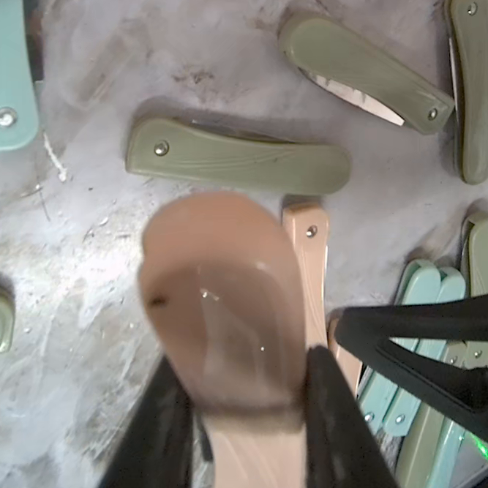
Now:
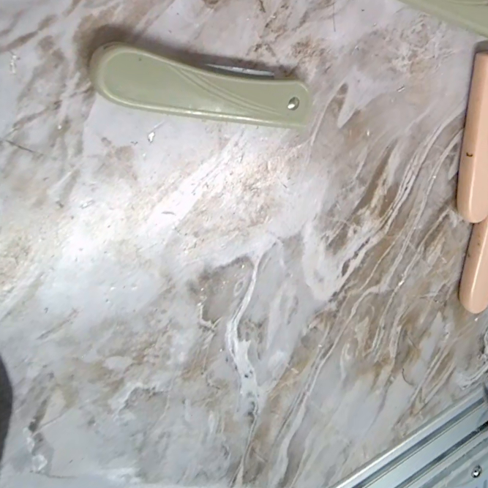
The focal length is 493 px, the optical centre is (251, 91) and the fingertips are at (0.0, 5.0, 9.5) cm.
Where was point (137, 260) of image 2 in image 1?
out of view
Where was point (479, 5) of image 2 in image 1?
[262, 163]
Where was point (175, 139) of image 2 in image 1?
out of view
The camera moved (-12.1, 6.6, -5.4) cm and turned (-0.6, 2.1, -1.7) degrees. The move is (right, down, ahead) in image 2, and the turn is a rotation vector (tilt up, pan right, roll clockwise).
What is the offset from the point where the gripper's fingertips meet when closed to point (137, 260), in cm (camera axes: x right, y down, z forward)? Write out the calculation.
In image 1: out of view, so can't triangulate
Estimated depth ≈ 21.8 cm
Right of the camera ≈ -5.0 cm
Down from the camera ≈ 7.0 cm
Offset = (right, down, depth) - fingertips = (-5.0, 7.0, 21.8) - (0.0, 5.0, 9.5) = (-5.0, 2.0, 12.3) cm
Between the fingers? no
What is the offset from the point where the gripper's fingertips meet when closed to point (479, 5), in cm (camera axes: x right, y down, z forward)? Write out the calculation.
In image 1: (262, 163)
Lens distortion: small
With the camera's turn undone = (262, 163) rotated by (0.6, -2.1, 1.7) degrees = (242, 158)
Parallax in x = 242 - 479 = -237 px
Pixels from centre = 242 - 251 = -9 px
Depth = (focal length * move right - pixels from centre * move ahead) / parallax = (493 * (-12.1) - (-9) * (-5.4)) / (-237) = (-5965.3 - 48.6) / (-237) = -6013.9 / (-237) = 25.4 cm
Right of the camera ≈ 11.8 cm
Down from the camera ≈ -4.2 cm
Offset = (right, down, depth) - fingertips = (11.8, -4.2, 25.4) - (0.0, 5.0, 9.5) = (11.8, -9.2, 15.9) cm
Between the fingers? no
